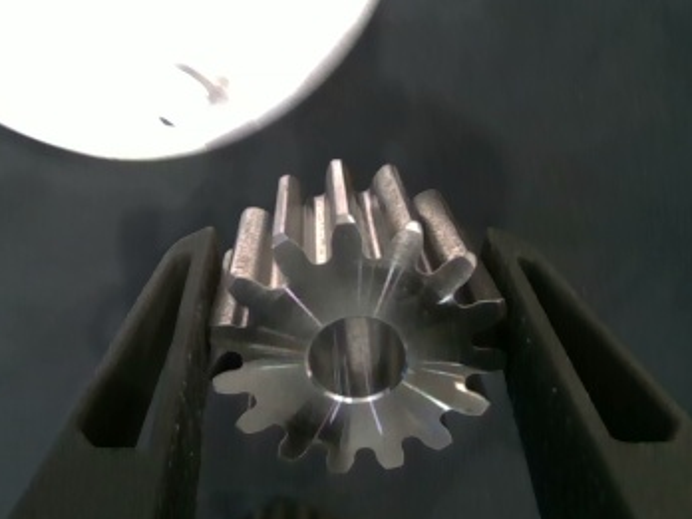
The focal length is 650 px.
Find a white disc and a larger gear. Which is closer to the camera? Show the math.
White disc: pixel (142, 62), depth ≈ 16.1 cm
Larger gear: pixel (356, 305), depth ≈ 10.2 cm
Compare the depths: 10.2 < 16.1
Answer: larger gear
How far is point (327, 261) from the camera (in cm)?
9.8
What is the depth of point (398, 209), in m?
0.102
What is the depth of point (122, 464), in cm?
7.3
